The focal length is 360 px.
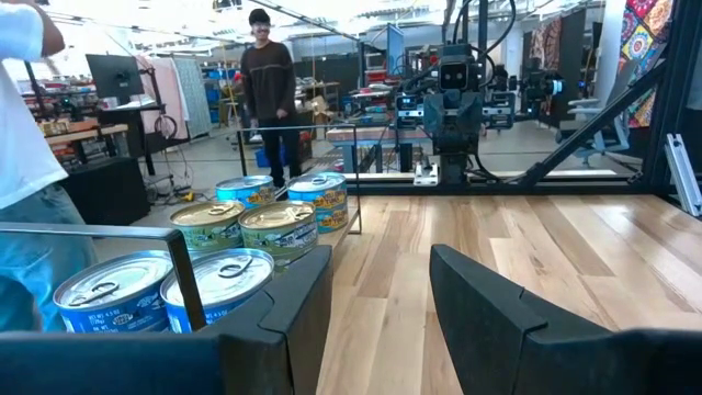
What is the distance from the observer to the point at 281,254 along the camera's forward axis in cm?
37.3

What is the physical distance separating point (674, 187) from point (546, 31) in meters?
3.671

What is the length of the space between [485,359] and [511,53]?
4.418 meters

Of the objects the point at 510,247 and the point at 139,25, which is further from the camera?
the point at 139,25

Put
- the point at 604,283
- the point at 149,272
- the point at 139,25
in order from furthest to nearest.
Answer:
the point at 139,25
the point at 604,283
the point at 149,272

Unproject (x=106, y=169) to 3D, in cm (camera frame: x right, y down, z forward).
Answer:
(-216.3, -27.6, 309.3)

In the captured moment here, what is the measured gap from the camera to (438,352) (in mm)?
330

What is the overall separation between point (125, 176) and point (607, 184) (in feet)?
12.076

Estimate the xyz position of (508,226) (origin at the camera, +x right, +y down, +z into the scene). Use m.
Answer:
(0.252, 0.042, 0.576)

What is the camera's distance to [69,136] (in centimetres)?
309.3

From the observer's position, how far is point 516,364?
62mm

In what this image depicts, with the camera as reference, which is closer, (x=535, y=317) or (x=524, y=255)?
(x=535, y=317)

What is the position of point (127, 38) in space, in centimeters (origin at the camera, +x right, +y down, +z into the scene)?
(-260.5, -187.3, 406.5)

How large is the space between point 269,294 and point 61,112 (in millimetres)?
4404

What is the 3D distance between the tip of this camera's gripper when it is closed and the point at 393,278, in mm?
361

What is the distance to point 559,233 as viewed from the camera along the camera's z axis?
540 mm

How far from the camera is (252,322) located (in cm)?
6.0

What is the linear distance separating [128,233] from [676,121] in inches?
33.20

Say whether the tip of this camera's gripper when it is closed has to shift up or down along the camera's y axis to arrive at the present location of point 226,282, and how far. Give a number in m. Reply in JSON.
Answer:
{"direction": "down", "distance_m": 0.043}

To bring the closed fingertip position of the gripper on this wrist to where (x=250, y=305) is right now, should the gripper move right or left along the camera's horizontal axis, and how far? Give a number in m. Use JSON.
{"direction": "left", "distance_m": 0.029}

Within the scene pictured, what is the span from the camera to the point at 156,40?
164.24 inches

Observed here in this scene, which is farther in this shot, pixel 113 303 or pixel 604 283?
pixel 604 283

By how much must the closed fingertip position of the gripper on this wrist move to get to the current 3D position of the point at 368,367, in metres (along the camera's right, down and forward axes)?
(0.003, 0.132, 0.212)

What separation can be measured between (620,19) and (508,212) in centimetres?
415.3

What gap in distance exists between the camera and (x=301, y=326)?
0.065 metres

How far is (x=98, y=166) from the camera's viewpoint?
3054 millimetres

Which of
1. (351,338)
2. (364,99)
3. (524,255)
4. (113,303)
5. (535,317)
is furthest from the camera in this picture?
(364,99)
